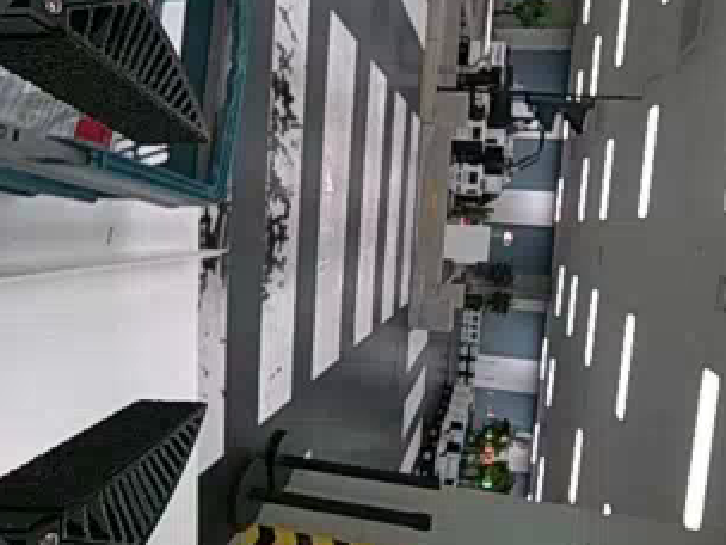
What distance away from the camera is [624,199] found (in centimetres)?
679.6

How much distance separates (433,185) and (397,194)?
6.589 ft

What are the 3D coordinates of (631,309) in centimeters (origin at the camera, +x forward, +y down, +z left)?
(596.9, 44.0, -319.1)

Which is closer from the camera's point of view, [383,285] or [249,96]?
[249,96]

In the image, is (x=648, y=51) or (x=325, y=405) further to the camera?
(x=648, y=51)

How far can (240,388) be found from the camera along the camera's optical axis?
2.351m

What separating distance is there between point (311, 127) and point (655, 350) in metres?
4.116

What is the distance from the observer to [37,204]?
0.404 metres

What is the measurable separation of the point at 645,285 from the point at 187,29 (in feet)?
19.863

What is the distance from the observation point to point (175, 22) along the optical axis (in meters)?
0.536

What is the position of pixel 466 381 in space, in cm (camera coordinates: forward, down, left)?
(1422.9, 301.4, -289.2)

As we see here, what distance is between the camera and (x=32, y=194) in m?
0.391

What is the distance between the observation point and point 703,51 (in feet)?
14.303

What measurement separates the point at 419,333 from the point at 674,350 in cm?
382.8

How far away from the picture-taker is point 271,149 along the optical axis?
8.009 feet

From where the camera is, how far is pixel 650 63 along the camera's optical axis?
5.982m

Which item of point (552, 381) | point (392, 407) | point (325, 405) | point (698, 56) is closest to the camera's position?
point (325, 405)

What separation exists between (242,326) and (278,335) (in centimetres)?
39.4

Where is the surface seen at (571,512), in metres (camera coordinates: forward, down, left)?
(2.733, 1.302, -1.133)

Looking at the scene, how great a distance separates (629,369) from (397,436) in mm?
2925

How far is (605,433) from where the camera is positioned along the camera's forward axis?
658.0cm

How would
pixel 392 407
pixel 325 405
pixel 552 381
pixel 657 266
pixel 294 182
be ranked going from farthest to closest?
pixel 552 381
pixel 392 407
pixel 657 266
pixel 325 405
pixel 294 182

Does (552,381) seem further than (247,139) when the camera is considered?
Yes
